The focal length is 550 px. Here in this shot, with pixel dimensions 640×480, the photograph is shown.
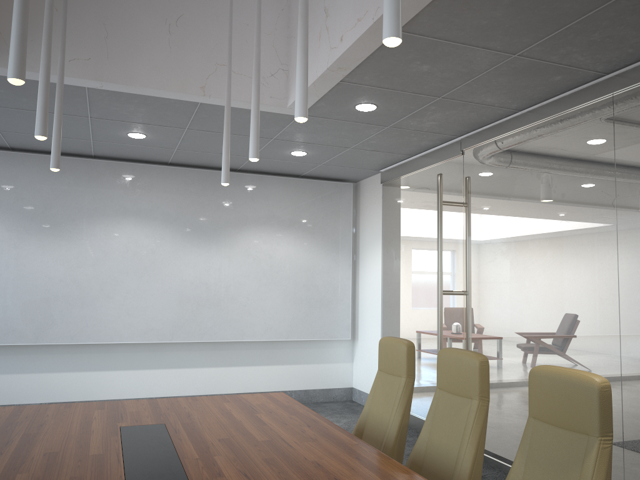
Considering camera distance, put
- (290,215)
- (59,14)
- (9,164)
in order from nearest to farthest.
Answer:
(59,14) < (9,164) < (290,215)

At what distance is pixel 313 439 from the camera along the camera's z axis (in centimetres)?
316

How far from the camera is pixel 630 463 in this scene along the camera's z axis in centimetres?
414

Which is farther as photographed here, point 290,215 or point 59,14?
point 290,215

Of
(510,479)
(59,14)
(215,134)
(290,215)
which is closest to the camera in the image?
(510,479)

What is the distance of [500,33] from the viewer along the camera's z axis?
377cm

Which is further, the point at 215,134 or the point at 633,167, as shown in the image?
the point at 215,134

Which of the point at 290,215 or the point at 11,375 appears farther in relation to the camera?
the point at 290,215

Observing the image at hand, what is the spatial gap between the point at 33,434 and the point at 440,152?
5178mm

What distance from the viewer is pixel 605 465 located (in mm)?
2285

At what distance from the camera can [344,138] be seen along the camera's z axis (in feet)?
21.2

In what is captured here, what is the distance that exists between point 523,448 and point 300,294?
5905mm

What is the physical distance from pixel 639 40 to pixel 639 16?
0.38 m

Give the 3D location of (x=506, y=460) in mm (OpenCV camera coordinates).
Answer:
(1816, 2144, 5394)

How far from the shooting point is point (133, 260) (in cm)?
758

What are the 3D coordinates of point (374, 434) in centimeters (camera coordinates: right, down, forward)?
(38, 137, 392)

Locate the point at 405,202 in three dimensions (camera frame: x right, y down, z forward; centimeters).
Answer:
(115, -51, 749)

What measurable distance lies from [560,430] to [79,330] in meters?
6.40

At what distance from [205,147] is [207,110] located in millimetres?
1478

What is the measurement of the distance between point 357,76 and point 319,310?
4625 millimetres

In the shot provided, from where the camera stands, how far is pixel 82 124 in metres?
6.10

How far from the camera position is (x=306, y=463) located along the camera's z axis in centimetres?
271

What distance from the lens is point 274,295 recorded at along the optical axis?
827 cm
